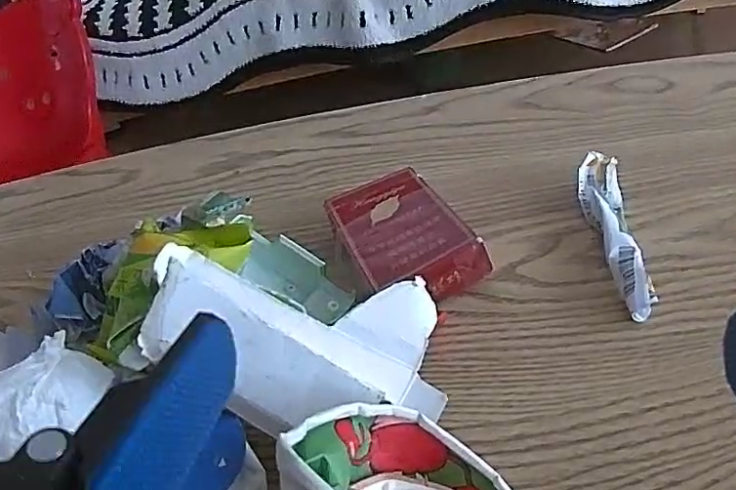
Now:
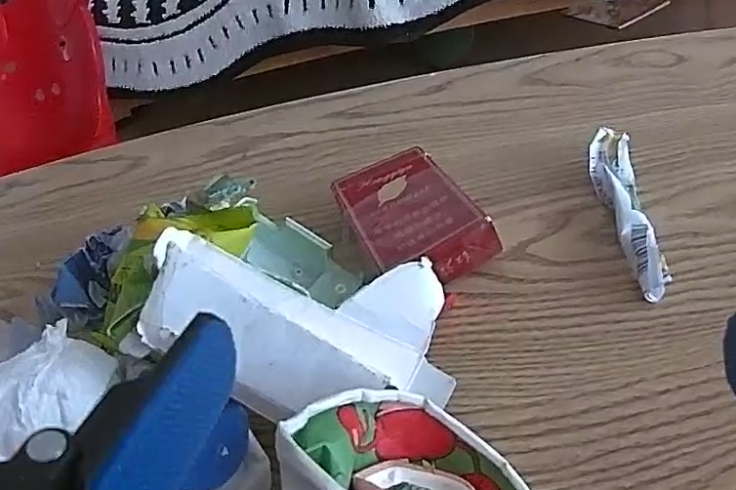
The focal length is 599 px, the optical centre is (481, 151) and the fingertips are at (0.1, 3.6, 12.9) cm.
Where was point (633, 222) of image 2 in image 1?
[621, 245]
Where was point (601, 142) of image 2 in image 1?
[590, 165]
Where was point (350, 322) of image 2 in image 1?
[345, 338]
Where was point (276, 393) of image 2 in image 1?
[274, 406]
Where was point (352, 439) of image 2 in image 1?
[349, 451]
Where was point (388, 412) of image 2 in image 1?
[383, 426]
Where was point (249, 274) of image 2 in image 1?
[247, 290]
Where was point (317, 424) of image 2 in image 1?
[316, 436]
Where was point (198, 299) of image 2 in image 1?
[197, 306]
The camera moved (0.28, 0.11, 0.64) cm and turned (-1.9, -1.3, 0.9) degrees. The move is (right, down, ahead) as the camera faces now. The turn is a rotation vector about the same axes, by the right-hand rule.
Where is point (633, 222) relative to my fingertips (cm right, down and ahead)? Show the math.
Same point in image 1: (621, 245)
Lens distortion: small
Corrected for the turn = (621, 245) rotated by (1.9, 1.3, -0.9) degrees = (636, 223)
Disparity in x = 636 − 633 = 3 px, too small to triangulate
Depth ≈ 27.6 cm
Right of the camera ≈ 7.2 cm
Down from the camera ≈ 3.4 cm
From the fingertips = (right, down, depth) − fingertips = (7.2, 3.4, 27.6) − (0.1, 3.6, 12.9) = (7.1, -0.2, 14.7) cm
Is that point where the fingertips would close? no
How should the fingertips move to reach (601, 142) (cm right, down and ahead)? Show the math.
Same point in image 1: (590, 165)
Lens distortion: small
Corrected for the turn = (590, 165) rotated by (1.9, 1.3, -0.9) degrees = (604, 143)
Disparity in x = 604 − 601 = 3 px, too small to triangulate
Depth ≈ 32.7 cm
Right of the camera = (x − centre x) × depth / focal length = (601 − 481) × 32.7 / 599 = 6.6 cm
Down from the camera = (y − centre y) × depth / focal length = (142 − 151) × 32.7 / 599 = -0.5 cm
From the fingertips = (right, down, depth) − fingertips = (6.6, -0.5, 32.7) − (0.1, 3.6, 12.9) = (6.5, -4.1, 19.8) cm
Is that point where the fingertips would close? no
